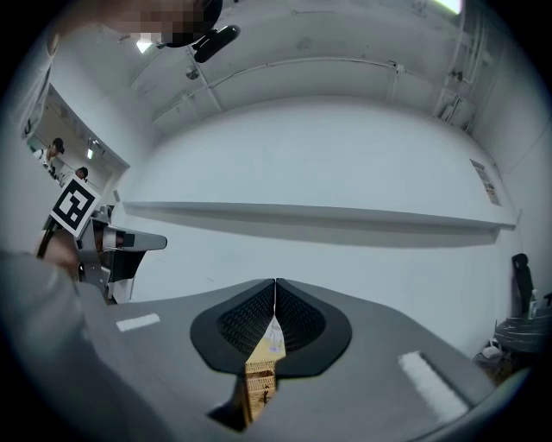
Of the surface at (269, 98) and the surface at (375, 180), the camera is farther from the surface at (269, 98).
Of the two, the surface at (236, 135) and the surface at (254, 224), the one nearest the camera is the surface at (254, 224).
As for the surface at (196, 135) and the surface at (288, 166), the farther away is the surface at (196, 135).
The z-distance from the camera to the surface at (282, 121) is 1062 mm.
